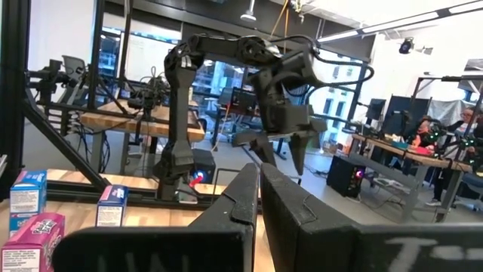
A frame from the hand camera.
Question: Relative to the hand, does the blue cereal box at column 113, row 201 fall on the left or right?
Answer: left

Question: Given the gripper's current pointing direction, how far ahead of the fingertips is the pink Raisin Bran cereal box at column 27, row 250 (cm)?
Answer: roughly 13.3 centimeters

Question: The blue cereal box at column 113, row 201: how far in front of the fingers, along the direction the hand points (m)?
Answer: roughly 0.270 meters

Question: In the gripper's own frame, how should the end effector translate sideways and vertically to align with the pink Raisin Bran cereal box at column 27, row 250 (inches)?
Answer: left by 10.7 inches, down by 7.2 inches

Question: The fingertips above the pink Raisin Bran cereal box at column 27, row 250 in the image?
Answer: yes

